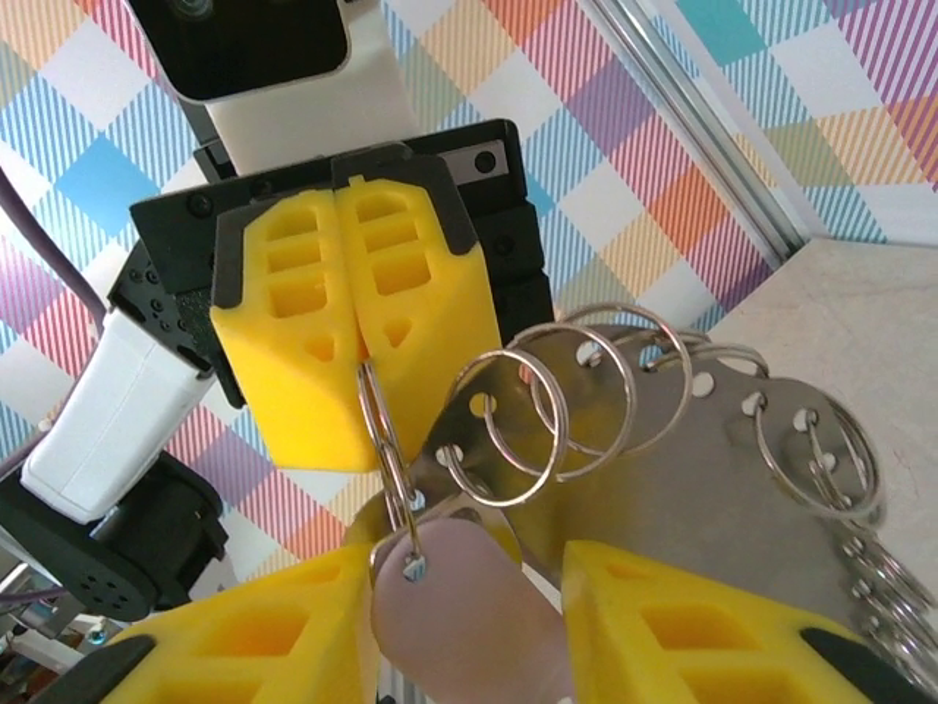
**Question:** Quick one: fingertip distance to the key at (x=466, y=618)?
**Answer:** 9 millimeters

